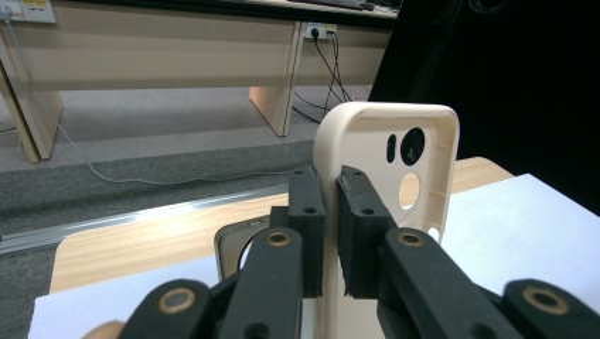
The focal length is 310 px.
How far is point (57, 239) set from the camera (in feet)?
3.566

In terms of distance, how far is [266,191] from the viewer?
147.6 centimetres

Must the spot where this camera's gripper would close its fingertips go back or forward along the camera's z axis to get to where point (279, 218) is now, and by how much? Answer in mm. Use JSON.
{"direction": "back", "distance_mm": 24}

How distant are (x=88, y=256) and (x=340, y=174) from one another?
1.192 feet

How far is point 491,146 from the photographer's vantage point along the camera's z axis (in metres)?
1.211

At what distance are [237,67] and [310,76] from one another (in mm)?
415

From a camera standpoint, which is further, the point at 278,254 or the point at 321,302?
the point at 321,302

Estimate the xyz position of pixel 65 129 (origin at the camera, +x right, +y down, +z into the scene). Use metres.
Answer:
(-1.249, -0.217, 1.626)

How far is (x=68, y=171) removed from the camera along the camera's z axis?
4.510ft

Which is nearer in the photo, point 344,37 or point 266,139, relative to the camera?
point 344,37

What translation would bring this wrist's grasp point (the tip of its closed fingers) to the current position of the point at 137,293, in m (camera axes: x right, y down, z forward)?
(-0.169, 0.114, 0.186)

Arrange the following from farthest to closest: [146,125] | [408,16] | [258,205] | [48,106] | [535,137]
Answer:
1. [146,125]
2. [48,106]
3. [408,16]
4. [535,137]
5. [258,205]

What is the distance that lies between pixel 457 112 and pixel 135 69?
143.1 centimetres

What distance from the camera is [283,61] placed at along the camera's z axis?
161.8 cm

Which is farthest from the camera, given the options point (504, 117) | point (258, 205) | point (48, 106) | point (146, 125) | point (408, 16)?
point (146, 125)

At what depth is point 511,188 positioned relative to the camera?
565 millimetres

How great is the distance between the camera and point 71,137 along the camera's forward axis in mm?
1575

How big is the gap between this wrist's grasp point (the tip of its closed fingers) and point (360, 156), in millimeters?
40

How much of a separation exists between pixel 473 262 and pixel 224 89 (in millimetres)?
2197

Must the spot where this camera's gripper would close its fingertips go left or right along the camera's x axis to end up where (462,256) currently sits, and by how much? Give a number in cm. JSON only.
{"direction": "right", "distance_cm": 20.7}

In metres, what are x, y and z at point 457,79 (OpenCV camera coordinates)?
(0.672, -0.384, 1.300)

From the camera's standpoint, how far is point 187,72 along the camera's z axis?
146.1 cm

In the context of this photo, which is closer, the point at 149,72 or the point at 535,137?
the point at 535,137

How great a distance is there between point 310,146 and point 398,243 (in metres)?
1.787

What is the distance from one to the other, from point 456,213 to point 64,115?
2049 mm

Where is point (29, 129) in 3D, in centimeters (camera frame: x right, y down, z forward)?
(-115.4, -17.4, 129.9)

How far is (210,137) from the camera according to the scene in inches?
69.29
